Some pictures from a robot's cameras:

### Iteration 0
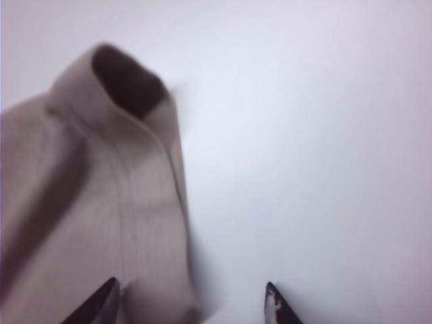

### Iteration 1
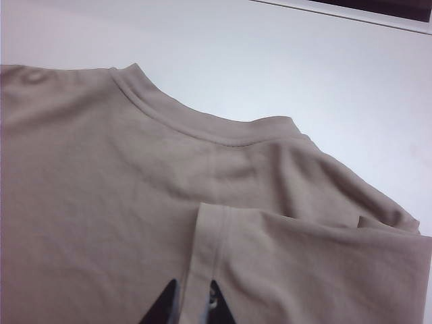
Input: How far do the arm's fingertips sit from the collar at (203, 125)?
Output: 20.6 centimetres.
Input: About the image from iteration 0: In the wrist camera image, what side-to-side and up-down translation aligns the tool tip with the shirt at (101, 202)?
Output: Left: 4.0 centimetres, then up: 0.2 centimetres.
